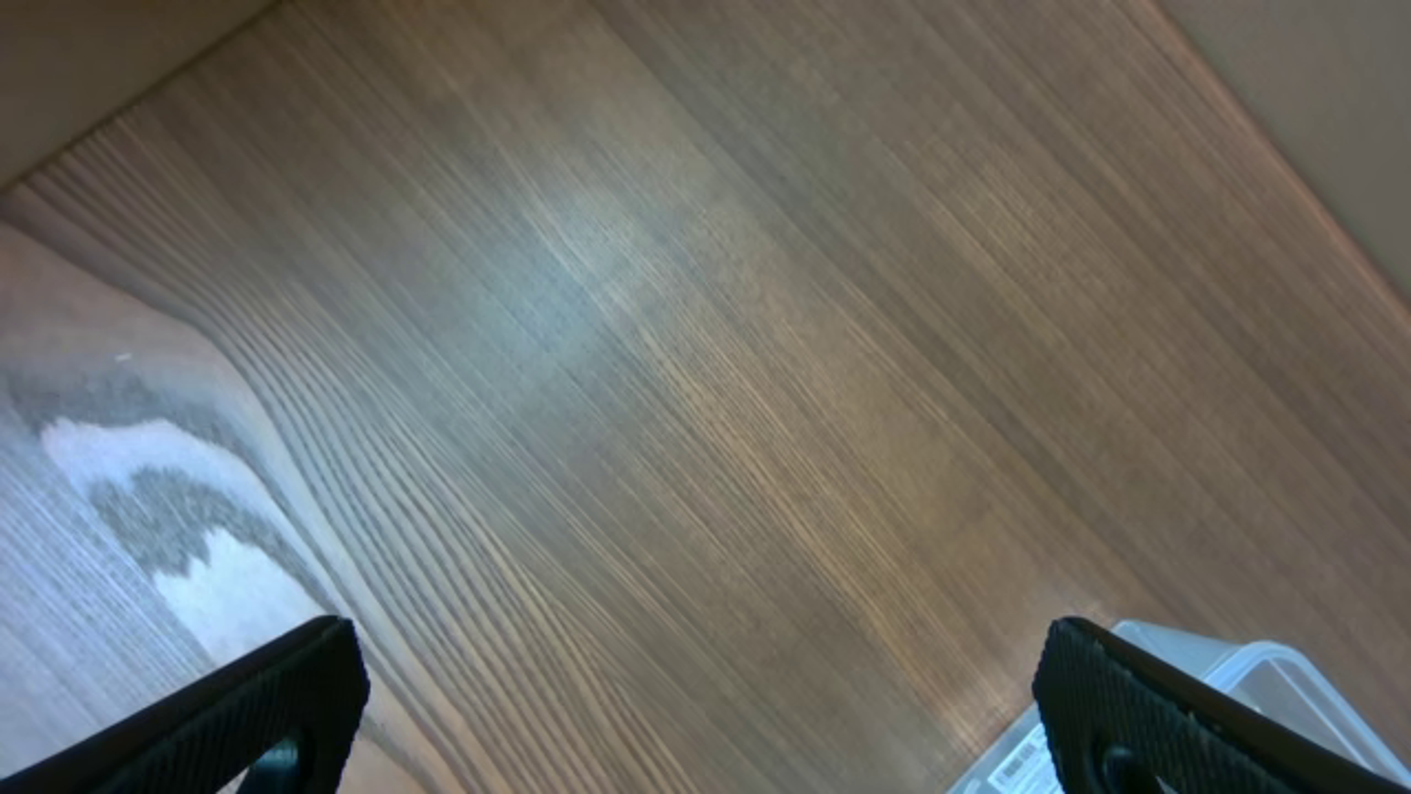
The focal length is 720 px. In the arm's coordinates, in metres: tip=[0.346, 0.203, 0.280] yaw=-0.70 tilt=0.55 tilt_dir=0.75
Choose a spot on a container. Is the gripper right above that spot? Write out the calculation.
Container: at (1262, 673)
Going straight down, the gripper lands at: (666, 510)
Gap right in the picture ≈ 0.263 m
Gap up in the picture ≈ -0.067 m
Picture right, in the arm's axes = (cos(yaw), sin(yaw)) = (cos(-0.70), sin(-0.70)) = (0.765, -0.644)
Picture up, in the arm's axes = (-sin(yaw), cos(yaw)) = (0.644, 0.765)
Move = gap right · picture right + gap up · picture up = 0.263 · (0.765, -0.644) + (-0.067) · (0.644, 0.765) = (0.158, -0.221) m
Target = tip + move = (0.346, 0.203) + (0.158, -0.221) = (0.504, -0.018) m
Length of the move = √(0.158² + (-0.221)²) = 0.272 m
Lined up (within 0.02 m)? 0.272 ≥ 0.02, so no
